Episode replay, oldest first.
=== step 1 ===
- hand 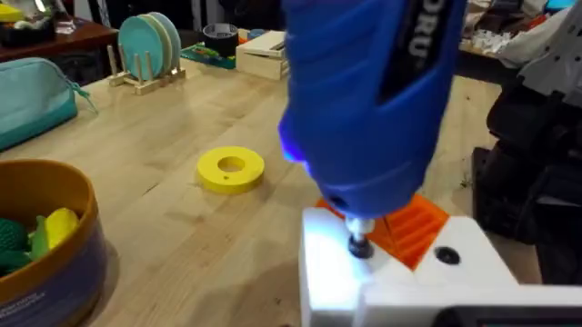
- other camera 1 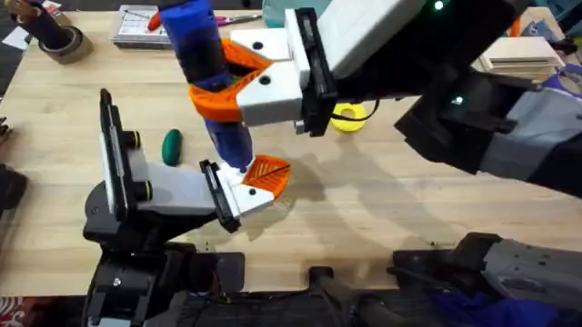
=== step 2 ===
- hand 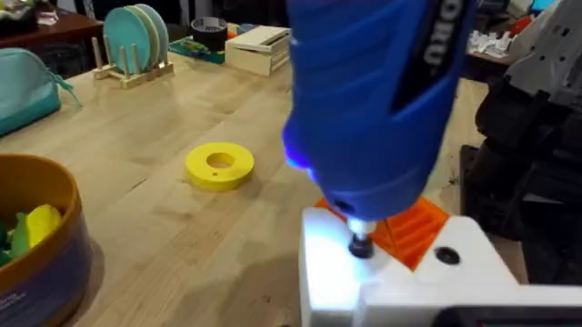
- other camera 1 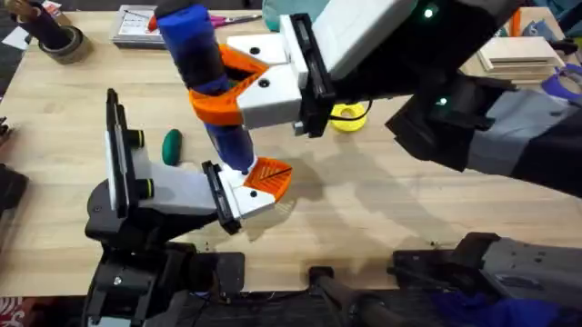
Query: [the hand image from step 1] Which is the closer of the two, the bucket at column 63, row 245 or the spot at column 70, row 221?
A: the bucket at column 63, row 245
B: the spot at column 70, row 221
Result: A
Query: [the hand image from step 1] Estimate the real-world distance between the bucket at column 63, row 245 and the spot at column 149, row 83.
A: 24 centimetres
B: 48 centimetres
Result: B
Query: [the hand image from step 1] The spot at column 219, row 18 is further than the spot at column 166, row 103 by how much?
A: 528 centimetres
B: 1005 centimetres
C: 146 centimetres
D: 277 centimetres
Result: C
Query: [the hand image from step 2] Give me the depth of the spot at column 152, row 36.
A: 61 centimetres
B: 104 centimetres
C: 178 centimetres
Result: A
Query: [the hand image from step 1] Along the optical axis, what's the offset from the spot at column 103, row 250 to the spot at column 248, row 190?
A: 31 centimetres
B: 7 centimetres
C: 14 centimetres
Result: C
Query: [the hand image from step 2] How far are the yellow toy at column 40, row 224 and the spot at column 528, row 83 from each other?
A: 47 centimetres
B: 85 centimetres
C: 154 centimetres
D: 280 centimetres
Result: A
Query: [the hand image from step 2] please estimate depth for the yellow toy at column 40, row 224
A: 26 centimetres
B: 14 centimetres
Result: A
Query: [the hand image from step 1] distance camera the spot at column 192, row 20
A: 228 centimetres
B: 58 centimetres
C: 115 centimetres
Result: A
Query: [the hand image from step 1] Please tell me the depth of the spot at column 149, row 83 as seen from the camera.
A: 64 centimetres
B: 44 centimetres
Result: A
